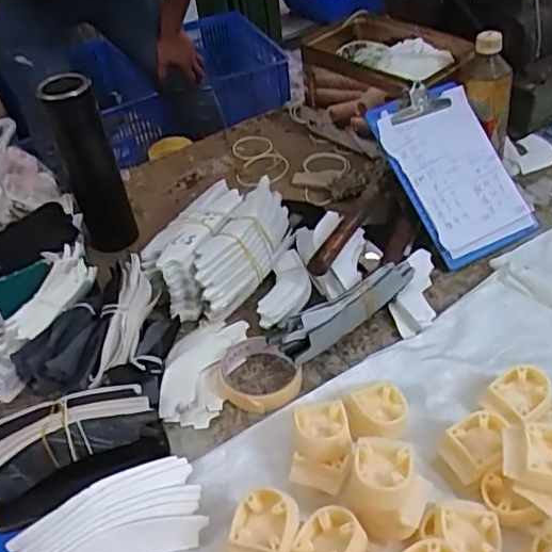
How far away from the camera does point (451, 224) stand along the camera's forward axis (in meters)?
0.78

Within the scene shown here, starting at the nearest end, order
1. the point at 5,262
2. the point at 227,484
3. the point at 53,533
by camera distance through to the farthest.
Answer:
1. the point at 53,533
2. the point at 227,484
3. the point at 5,262

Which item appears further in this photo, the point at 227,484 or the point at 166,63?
the point at 166,63

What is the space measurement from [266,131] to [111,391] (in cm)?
59.9

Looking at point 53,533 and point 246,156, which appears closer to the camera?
point 53,533

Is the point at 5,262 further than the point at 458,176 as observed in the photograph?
No

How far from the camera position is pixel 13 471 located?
55.2 centimetres

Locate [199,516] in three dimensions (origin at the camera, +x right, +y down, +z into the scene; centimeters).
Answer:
(-6.4, 20.2, 52.6)

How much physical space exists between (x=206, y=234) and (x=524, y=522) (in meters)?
0.45

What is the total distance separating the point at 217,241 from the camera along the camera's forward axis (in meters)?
0.73

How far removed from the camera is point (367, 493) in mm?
487

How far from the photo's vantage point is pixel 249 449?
1.971 ft

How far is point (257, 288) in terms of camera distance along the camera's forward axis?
756mm

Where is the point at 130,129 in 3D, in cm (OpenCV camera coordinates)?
(-50.3, -50.6, 219.3)

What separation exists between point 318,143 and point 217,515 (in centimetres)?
63.6

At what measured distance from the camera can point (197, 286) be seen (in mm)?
722

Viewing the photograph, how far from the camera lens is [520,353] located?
2.154ft

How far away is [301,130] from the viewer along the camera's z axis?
3.475 ft

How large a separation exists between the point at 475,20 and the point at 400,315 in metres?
0.58

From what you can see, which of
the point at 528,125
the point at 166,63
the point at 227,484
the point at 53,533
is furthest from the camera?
the point at 166,63

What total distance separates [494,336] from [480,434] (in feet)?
0.49

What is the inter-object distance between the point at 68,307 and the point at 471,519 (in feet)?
1.46

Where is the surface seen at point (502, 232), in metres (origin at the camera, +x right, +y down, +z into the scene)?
(0.284, -0.054, 0.787)
